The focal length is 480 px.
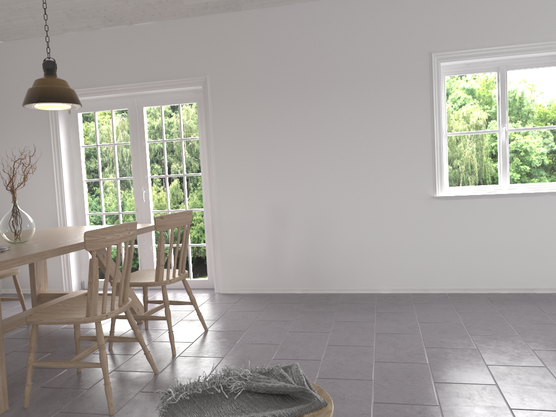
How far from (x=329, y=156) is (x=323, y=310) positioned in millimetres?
1378

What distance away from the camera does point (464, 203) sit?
4156 mm

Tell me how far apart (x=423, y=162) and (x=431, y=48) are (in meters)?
0.97

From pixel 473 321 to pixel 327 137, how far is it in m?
1.96

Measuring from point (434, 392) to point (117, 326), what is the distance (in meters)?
2.45

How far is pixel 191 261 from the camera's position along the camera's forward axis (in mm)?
4950

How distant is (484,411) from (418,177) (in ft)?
7.85

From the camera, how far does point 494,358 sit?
9.01 feet

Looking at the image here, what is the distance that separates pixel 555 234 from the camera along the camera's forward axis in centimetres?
402

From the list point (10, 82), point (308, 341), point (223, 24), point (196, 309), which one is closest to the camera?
point (308, 341)

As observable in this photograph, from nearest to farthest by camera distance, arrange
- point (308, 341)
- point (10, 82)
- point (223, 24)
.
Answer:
point (308, 341)
point (223, 24)
point (10, 82)

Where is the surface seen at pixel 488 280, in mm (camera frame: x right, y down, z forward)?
(1823, 622, 4162)

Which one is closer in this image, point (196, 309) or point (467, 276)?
point (196, 309)

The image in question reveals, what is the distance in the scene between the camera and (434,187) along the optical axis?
4.19m

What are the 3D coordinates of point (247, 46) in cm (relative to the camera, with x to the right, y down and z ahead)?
(-28, -149, 444)

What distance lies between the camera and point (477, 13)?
402cm

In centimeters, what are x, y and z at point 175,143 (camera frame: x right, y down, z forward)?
(-104, -66, 489)

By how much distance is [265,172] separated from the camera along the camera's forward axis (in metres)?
4.50

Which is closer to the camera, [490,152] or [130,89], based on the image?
[490,152]

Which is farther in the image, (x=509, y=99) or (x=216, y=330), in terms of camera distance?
(x=509, y=99)

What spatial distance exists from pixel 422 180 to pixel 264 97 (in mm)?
1611

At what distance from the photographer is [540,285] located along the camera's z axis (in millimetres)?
4079

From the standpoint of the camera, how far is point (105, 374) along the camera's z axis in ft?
7.73
